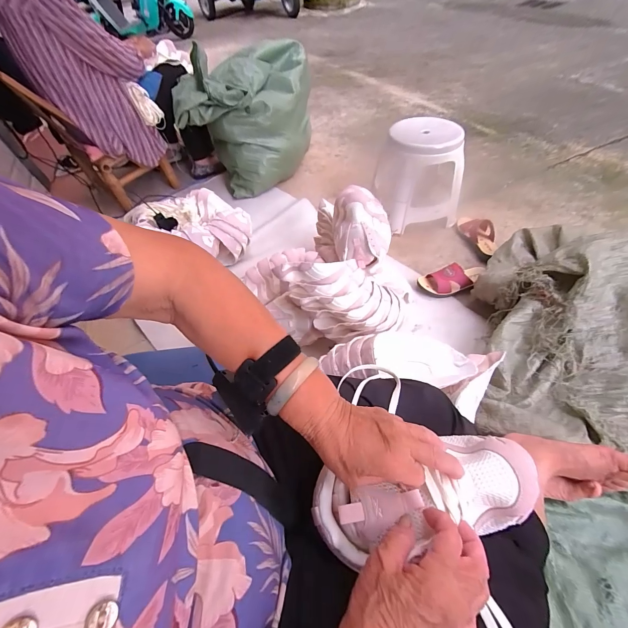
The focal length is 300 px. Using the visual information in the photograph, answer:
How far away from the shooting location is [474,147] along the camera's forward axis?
1.55m

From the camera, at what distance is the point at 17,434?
0.13m

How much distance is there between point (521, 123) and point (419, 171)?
4.152 feet

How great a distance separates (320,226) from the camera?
3.125ft

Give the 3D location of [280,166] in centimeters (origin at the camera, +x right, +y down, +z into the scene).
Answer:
(-15.0, -65.2, 131.4)

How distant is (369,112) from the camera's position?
6.637ft

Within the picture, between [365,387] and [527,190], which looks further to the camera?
[527,190]

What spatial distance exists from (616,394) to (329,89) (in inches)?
103.94

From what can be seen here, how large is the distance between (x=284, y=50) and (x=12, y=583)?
5.790 ft

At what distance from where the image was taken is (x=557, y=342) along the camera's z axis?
0.69 meters

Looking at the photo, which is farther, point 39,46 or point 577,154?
point 577,154

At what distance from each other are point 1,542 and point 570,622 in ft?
2.55

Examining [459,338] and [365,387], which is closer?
[365,387]

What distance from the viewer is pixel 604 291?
2.239ft

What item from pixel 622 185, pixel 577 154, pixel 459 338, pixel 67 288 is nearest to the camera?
pixel 67 288

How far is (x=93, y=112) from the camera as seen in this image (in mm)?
1088

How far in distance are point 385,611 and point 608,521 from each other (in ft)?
2.18

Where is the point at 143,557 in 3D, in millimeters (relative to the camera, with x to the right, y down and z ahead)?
(-90, 129, 158)

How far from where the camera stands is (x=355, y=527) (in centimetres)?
29.0

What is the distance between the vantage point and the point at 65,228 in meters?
0.18

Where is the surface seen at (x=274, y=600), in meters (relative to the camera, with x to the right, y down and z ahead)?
(-0.034, 0.245, 0.255)

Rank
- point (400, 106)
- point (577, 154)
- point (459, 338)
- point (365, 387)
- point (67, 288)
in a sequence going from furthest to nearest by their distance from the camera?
point (400, 106)
point (577, 154)
point (459, 338)
point (365, 387)
point (67, 288)

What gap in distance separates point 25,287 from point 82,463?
99 millimetres
